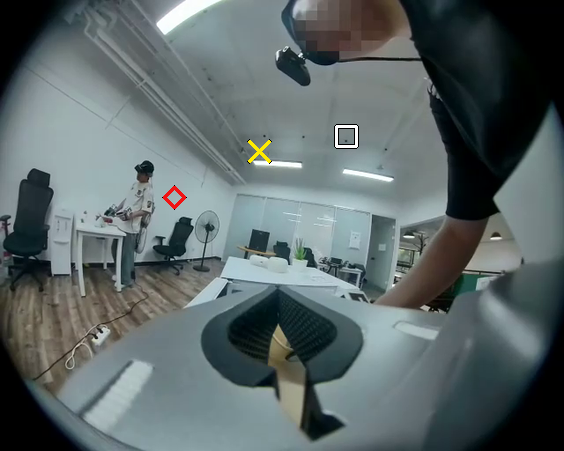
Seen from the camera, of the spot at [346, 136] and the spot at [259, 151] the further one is the spot at [259, 151].
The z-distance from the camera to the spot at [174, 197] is 8.0 ft.
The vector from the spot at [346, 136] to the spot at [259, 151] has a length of 8.2 ft.
